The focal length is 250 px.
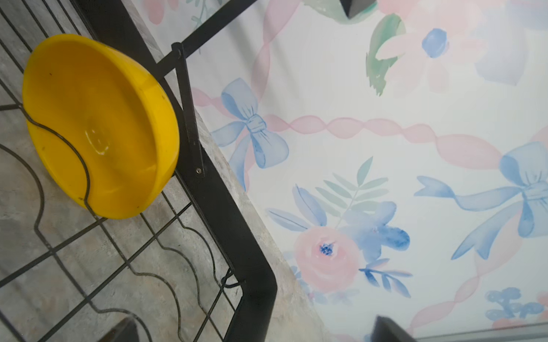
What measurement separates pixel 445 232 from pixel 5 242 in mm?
526

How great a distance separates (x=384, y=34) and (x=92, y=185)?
0.366 m

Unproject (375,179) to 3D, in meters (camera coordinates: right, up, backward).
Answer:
(0.160, -0.015, -0.406)

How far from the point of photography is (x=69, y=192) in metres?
0.176

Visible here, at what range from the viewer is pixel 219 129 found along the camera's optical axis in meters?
0.421

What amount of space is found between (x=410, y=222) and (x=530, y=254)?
0.571 ft

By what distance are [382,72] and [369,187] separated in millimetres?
161

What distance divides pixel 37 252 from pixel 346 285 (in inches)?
18.82

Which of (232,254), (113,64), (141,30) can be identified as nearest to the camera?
(113,64)

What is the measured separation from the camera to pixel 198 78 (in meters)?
0.398

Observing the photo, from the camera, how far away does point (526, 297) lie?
42.5 centimetres

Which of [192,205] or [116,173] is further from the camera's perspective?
[192,205]

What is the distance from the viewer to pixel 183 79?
0.756 ft

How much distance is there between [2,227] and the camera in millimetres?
144

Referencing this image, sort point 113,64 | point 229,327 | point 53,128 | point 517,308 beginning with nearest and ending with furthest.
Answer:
point 113,64 < point 53,128 < point 229,327 < point 517,308

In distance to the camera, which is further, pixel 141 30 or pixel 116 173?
pixel 141 30

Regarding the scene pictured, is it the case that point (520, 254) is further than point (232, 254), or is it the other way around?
point (520, 254)

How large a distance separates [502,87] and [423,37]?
0.116 metres

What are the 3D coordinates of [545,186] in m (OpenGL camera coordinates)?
(0.372, -0.022, -0.368)

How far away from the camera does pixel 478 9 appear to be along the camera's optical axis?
12.58 inches

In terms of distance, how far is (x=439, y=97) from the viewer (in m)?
0.355

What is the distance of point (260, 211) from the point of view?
0.462 meters

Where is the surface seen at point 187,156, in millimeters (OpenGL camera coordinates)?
(-92, 13, -258)
